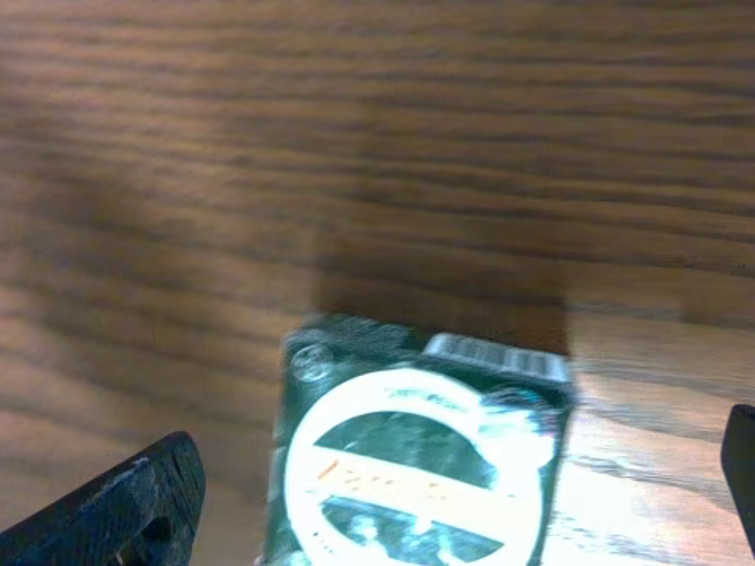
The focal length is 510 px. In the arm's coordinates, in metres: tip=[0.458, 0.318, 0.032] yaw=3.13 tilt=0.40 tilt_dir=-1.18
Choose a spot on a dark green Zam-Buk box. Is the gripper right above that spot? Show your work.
Dark green Zam-Buk box: at (423, 417)
Spot straight below the gripper: (454, 450)
Error right in the picture ~ -0.007 m
Error up in the picture ~ 0.007 m
Picture right, in the arm's axes = (cos(yaw), sin(yaw)) = (cos(3.13), sin(3.13)) = (-1.000, 0.012)
Picture up, in the arm's axes = (-sin(yaw), cos(yaw)) = (-0.012, -1.000)
Move = error right * picture right + error up * picture up = -0.007 * (-1.000, 0.012) + 0.007 * (-0.012, -1.000) = (0.007, -0.007) m
New position = tip + move = (0.458, 0.318) + (0.007, -0.007) = (0.465, 0.311) m
Distance to move = sqrt(0.007**2 + (-0.007)**2) = 0.010 m
Lined up (within 0.02 m)? 0.010 < 0.02, so yes
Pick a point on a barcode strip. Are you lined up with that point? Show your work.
Barcode strip: at (472, 351)
Spot straight below the gripper: (454, 450)
Error right in the picture ~ 0.002 m
Error up in the picture ~ 0.018 m
Picture right, in the arm's axes = (cos(yaw), sin(yaw)) = (cos(3.13), sin(3.13)) = (-1.000, 0.012)
Picture up, in the arm's axes = (-sin(yaw), cos(yaw)) = (-0.012, -1.000)
Move = error right * picture right + error up * picture up = 0.002 * (-1.000, 0.012) + 0.018 * (-0.012, -1.000) = (-0.002, -0.018) m
New position = tip + move = (0.458, 0.318) + (-0.002, -0.018) = (0.456, 0.300) m
Distance to move = sqrt((-0.002)**2 + (-0.018)**2) = 0.018 m
Lined up (within 0.02 m)? 0.018 < 0.02, so yes
